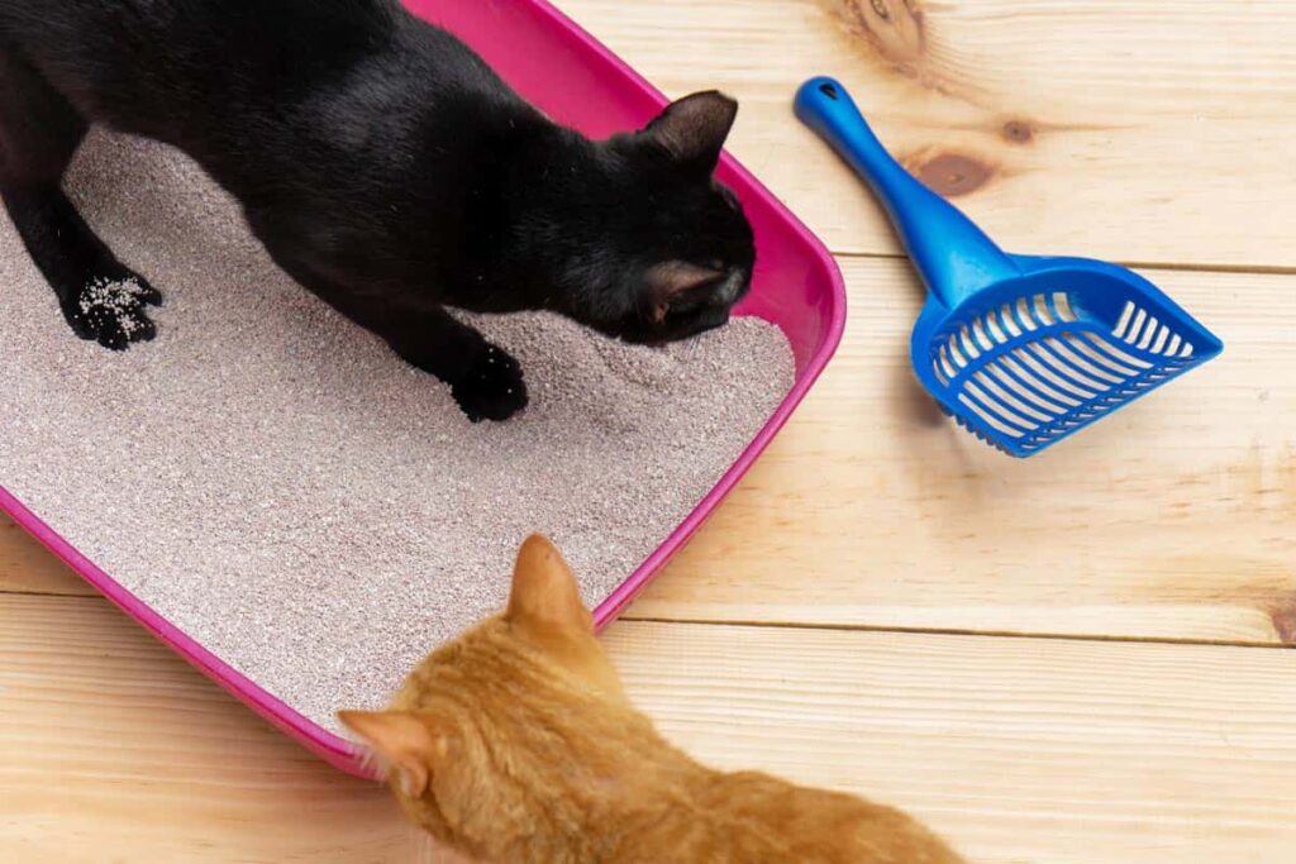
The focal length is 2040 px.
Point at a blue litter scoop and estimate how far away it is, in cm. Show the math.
Position in the image: (1014, 311)
Endpoints: (796, 109), (1130, 400)
Span in the image = sqrt((1130 - 796)^2 + (400 - 109)^2) = 443 px
True span: about 25.0 cm
Depth = focal length * true span / span in the image = 2040 * 25.0 / 443 = 115.1 cm
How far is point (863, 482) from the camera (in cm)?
113.9
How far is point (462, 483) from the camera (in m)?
1.111
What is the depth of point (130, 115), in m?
1.036
